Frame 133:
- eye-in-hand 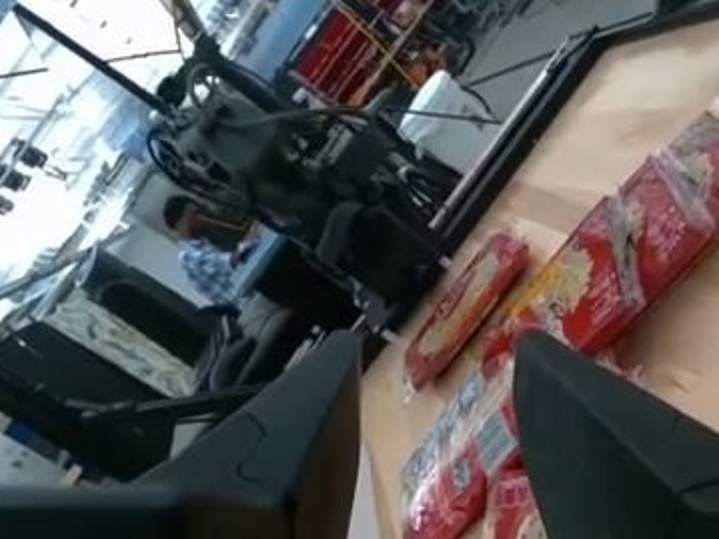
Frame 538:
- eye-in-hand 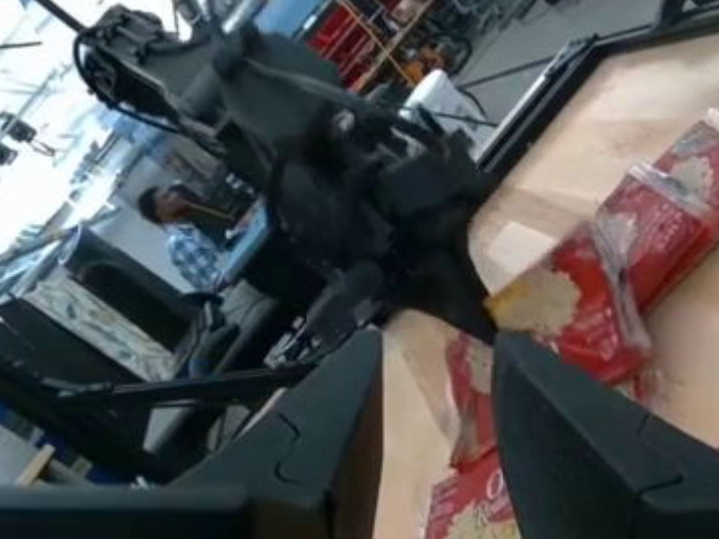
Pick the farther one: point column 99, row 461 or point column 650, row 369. Of point column 99, row 461 and point column 650, row 369, the one sitting further away is point column 99, row 461.
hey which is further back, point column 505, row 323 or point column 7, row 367 Comparing point column 505, row 323 with point column 7, row 367, the object at greater depth is point column 7, row 367.
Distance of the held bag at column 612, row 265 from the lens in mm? The camera sees the held bag at column 612, row 265 at a depth of 405 mm.
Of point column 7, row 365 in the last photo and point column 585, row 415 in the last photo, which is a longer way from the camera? From the camera's viewpoint, the farther of point column 7, row 365 in the last photo and point column 585, row 415 in the last photo is point column 7, row 365 in the last photo.
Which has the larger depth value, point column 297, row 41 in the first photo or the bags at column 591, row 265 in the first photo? Of the two, point column 297, row 41 in the first photo and the bags at column 591, row 265 in the first photo, the farther is point column 297, row 41 in the first photo.
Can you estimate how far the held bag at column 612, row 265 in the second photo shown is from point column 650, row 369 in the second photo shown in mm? Point column 650, row 369 in the second photo shown and the held bag at column 612, row 265 in the second photo shown are 68 mm apart.
